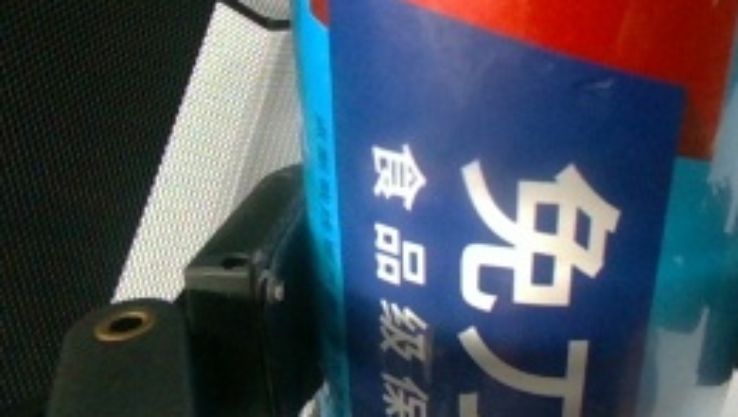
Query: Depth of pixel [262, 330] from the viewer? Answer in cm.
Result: around 6.7 centimetres
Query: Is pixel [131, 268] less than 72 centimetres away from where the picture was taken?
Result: yes
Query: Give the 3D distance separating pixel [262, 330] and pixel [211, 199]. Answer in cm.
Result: around 36.8 centimetres
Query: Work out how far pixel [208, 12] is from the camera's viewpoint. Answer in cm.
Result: around 42.4 centimetres
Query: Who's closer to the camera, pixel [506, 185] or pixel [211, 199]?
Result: pixel [506, 185]
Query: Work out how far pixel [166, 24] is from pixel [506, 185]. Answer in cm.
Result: around 39.6 centimetres
